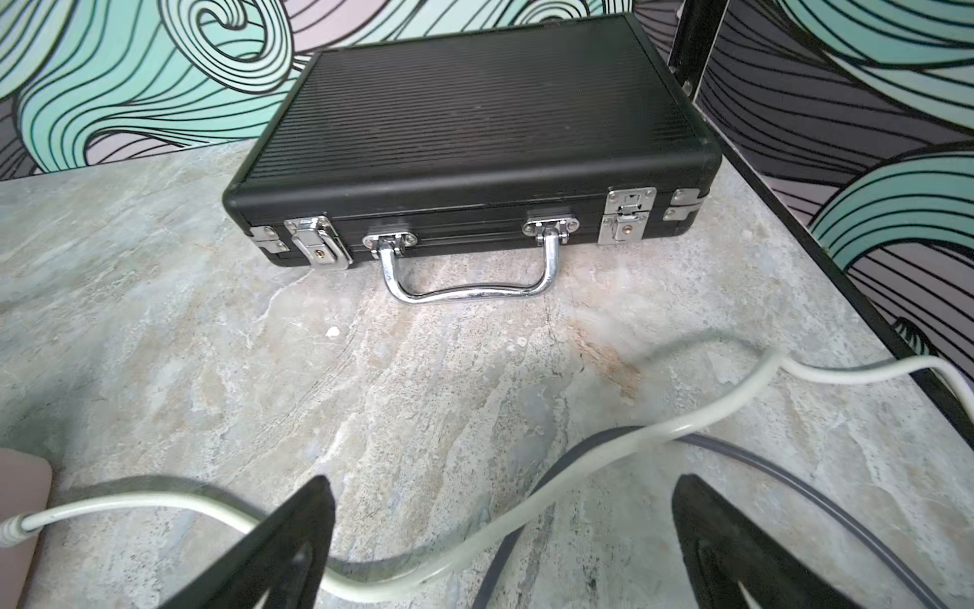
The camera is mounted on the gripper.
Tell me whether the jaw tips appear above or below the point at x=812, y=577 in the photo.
above
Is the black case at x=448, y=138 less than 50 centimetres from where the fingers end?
yes
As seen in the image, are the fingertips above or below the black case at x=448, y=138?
below
